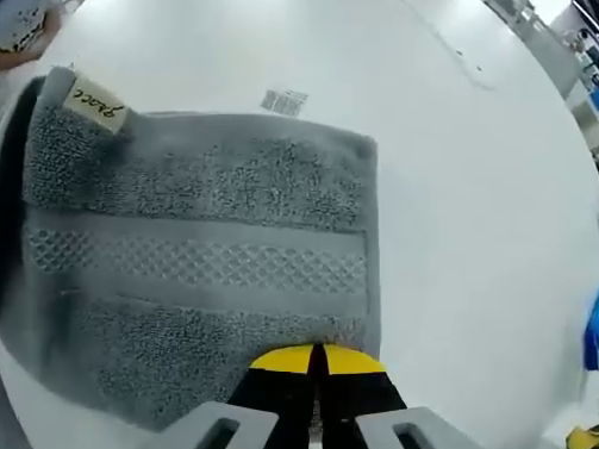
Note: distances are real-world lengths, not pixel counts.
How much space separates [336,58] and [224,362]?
8.95 inches

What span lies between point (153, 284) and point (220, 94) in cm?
13.1

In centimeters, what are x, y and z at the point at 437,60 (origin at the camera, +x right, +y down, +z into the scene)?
(15.6, -19.1, 21.2)

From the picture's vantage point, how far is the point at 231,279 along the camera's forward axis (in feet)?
0.322

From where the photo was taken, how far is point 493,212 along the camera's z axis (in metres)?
0.165

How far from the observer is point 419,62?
0.661 ft

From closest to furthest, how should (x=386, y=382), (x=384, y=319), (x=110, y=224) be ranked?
(x=386, y=382)
(x=110, y=224)
(x=384, y=319)

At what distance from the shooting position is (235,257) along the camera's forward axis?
0.328ft

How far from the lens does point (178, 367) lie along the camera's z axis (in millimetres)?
87

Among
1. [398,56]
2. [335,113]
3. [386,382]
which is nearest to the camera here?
[386,382]

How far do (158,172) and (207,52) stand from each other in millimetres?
133

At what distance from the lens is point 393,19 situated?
0.738 feet

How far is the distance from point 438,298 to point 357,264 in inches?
2.95

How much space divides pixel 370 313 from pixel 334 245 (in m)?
0.037

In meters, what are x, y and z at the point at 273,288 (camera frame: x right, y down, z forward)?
(-0.011, 0.026, 0.100)

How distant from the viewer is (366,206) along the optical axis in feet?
0.382

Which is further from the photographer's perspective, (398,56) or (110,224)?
(398,56)

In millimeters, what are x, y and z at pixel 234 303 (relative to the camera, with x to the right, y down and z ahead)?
(-27, 32, 96)

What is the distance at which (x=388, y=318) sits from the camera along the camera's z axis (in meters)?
0.131

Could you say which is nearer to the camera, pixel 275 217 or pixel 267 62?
pixel 275 217

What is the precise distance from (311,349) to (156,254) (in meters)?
0.076

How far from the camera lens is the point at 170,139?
10.9cm
